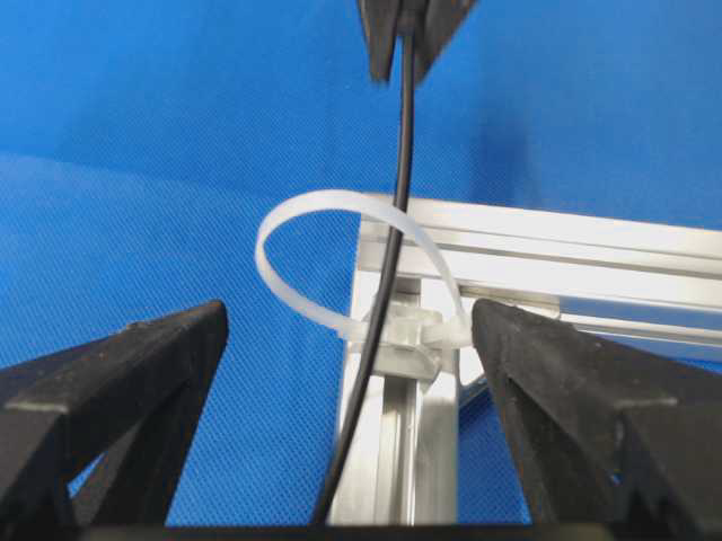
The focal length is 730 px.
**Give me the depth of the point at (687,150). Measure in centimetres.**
about 27.8 cm

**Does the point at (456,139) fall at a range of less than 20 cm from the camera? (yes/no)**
no

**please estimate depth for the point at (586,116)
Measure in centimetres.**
about 28.4 cm

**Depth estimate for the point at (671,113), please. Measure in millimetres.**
about 289 mm

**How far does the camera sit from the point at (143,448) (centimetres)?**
about 11.9 cm

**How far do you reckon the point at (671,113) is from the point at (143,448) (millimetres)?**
about 250 mm

